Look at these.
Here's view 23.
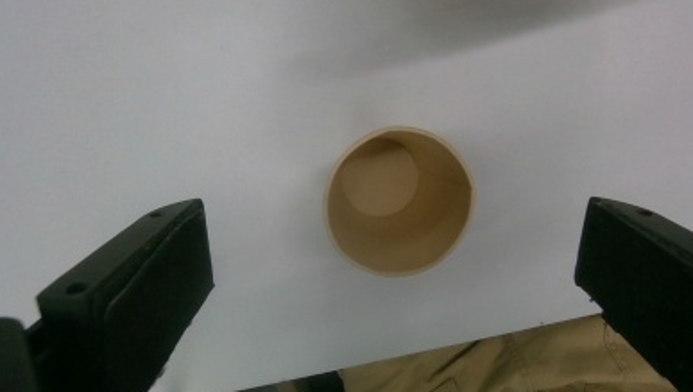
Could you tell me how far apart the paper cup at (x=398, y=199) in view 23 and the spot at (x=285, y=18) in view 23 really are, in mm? approximately 136 millimeters
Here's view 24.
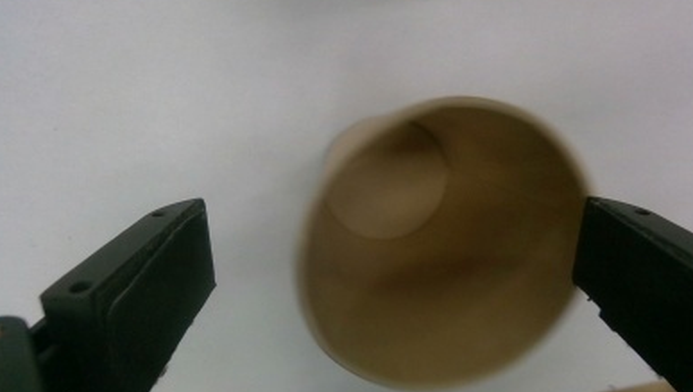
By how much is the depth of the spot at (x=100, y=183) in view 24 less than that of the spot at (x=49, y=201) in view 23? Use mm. 96 millimeters
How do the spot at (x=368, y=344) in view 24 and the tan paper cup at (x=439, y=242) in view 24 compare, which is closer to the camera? the spot at (x=368, y=344) in view 24
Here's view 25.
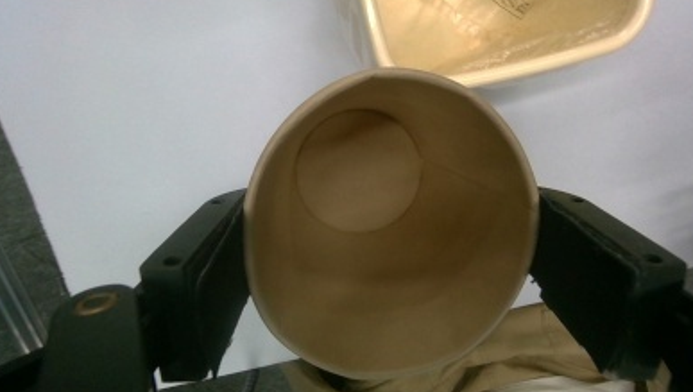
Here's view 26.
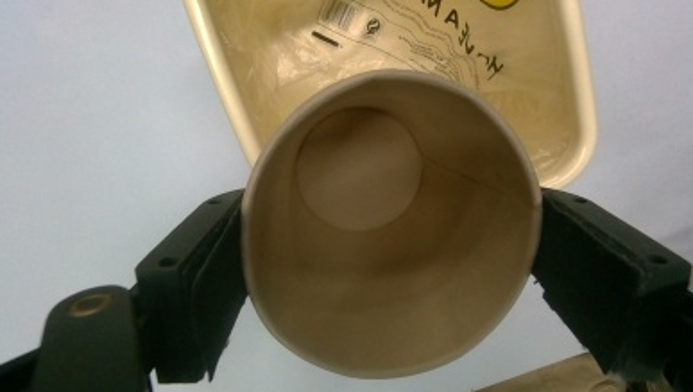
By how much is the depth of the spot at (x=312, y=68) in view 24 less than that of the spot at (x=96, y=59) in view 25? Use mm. 172 millimeters
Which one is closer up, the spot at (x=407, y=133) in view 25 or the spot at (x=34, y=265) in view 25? the spot at (x=407, y=133) in view 25
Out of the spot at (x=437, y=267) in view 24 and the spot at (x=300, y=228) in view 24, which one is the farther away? the spot at (x=300, y=228) in view 24
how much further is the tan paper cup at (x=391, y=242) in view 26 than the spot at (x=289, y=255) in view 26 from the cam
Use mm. approximately 39 millimeters
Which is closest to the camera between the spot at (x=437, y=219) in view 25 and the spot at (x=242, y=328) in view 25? the spot at (x=437, y=219) in view 25
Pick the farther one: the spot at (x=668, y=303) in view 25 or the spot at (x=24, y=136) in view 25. the spot at (x=24, y=136) in view 25
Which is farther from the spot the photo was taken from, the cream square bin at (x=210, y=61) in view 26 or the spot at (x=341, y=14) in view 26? the spot at (x=341, y=14) in view 26
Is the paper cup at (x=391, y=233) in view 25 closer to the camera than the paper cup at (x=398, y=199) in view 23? yes
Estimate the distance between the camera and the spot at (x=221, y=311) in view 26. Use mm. approximately 77 millimeters
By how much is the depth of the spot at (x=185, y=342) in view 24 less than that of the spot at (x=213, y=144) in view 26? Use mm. 120 millimeters
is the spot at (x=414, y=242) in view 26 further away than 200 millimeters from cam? no
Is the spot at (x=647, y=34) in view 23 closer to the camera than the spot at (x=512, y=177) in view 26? no
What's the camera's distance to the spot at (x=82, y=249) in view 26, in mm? approximately 318 millimeters
